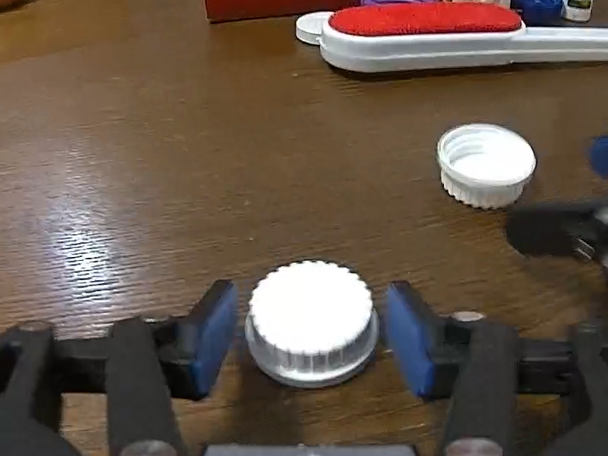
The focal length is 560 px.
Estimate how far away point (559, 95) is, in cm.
30.3
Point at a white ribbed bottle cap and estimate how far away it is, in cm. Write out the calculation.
Location: (309, 322)
Opposite edges: (247, 340), (372, 309)
Span in pixels = sqrt((372 - 247)**2 + (340 - 309)**2) = 129 px
Real span ~ 3.8 cm
Distance from the camera = focal length * real span / span in pixels = 560 * 3.8 / 129 = 16.5 cm
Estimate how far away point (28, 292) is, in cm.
18.8
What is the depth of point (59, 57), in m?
0.366
